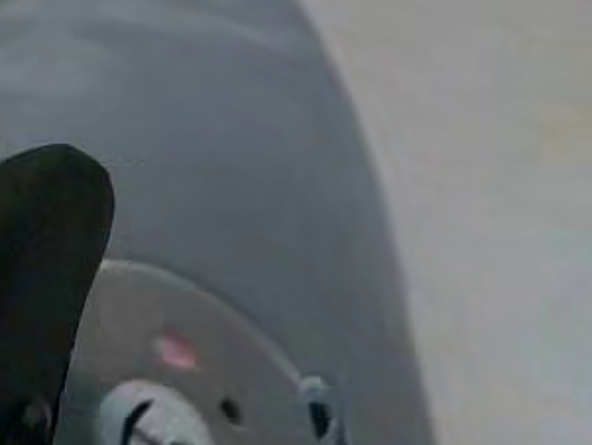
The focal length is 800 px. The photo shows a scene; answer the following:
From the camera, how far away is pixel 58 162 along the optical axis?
0.094 metres

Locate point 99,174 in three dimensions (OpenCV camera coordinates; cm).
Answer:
(-2.5, -0.6, 10.2)

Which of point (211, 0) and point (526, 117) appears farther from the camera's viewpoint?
point (526, 117)

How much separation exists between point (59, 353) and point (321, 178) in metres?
0.186

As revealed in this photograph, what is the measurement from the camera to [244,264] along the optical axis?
20.7 cm

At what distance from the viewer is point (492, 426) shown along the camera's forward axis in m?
0.377

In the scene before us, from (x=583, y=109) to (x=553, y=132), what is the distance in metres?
0.044

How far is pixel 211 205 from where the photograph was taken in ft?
0.705

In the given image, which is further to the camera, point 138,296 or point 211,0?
point 211,0

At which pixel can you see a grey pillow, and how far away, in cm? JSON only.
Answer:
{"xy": [193, 254], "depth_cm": 19.5}

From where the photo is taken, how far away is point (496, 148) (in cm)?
58.6

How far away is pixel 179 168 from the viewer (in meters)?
0.219

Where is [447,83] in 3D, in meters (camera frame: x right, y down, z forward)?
(0.129, -0.119, 0.683)

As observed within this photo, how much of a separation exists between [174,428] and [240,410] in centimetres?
1.8

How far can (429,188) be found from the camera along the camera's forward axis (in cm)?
55.4

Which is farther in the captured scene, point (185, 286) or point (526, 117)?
point (526, 117)

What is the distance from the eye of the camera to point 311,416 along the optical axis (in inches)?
7.37

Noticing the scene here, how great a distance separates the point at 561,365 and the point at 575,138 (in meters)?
0.236
